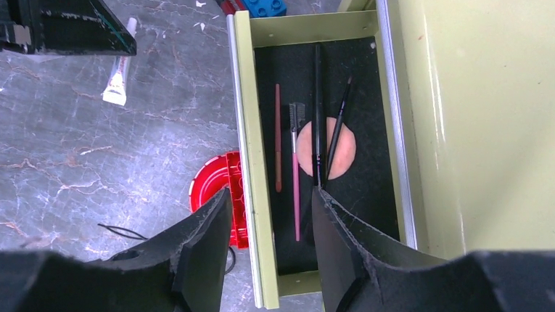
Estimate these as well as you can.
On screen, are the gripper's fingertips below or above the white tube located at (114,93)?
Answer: below
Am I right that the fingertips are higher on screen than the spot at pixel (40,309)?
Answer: yes
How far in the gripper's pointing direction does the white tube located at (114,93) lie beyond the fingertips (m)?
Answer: 0.180 meters
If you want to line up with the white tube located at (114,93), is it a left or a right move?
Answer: left
